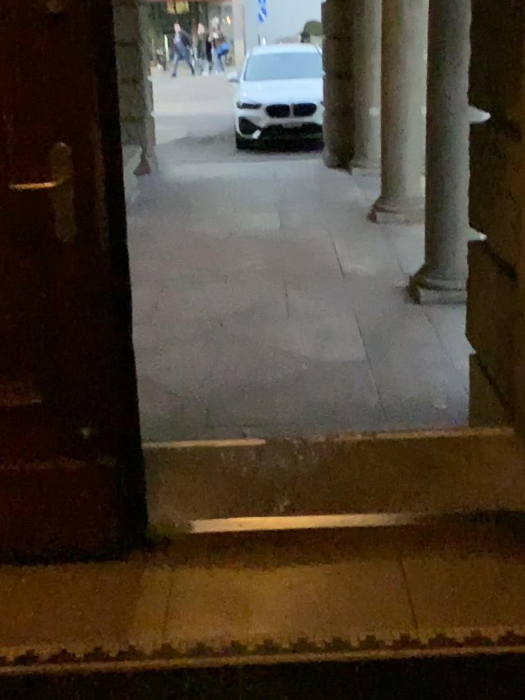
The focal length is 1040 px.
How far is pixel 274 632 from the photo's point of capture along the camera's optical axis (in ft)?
8.22

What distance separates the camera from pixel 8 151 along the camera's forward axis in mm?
2524

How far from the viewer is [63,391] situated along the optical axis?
2.73 metres

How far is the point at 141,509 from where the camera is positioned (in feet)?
9.76

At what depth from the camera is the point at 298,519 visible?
2.96 metres

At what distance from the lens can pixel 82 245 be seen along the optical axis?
8.51 ft

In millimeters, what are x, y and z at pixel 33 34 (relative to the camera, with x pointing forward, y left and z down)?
(2423, 546, -751)

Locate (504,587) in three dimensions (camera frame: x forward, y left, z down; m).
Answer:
(2.62, -0.60, 0.58)

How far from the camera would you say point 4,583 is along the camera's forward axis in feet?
8.99

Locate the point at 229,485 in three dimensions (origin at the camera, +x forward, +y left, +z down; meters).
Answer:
(3.15, 0.10, 0.40)

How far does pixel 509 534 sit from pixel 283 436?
0.84 meters

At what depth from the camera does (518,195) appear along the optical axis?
3.20 m

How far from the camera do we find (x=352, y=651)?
2418 mm
